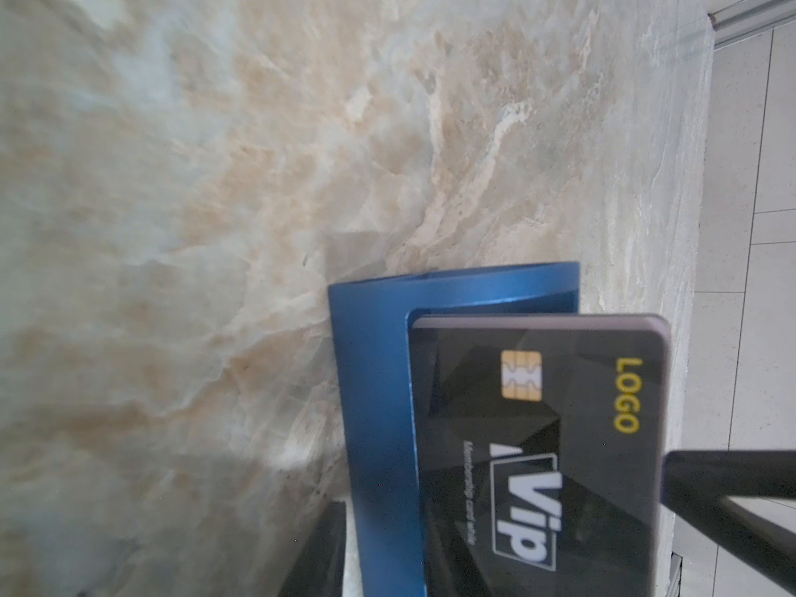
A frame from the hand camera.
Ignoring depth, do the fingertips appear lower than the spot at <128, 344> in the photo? Yes
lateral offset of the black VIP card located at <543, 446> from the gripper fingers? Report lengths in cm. Right 3.7 centimetres
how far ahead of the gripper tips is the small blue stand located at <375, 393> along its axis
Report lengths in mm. Roughly 7 millimetres
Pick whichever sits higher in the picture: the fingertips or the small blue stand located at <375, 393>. The small blue stand located at <375, 393>
